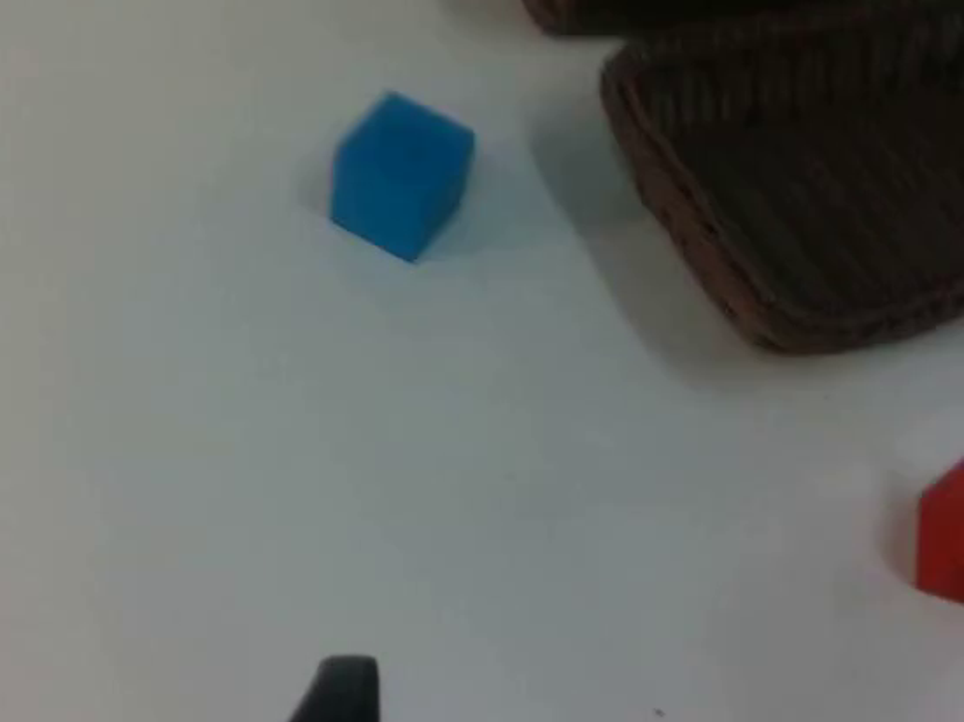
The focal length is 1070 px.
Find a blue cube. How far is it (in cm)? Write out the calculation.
Position in the image: (400, 167)
Edge pixels: (367, 239), (431, 110)
Apparent size = √((431 − 367)² + (239 − 110)²) = 144 px
Physical size ≈ 6.6 cm
Distance = focal length × physical size / apparent size = 1070 × 6.6 / 144 = 49.0 cm
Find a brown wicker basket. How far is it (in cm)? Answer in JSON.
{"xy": [794, 142], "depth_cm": 57.1}
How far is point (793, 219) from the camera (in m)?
0.542
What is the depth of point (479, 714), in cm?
41.1
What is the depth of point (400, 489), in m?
0.455
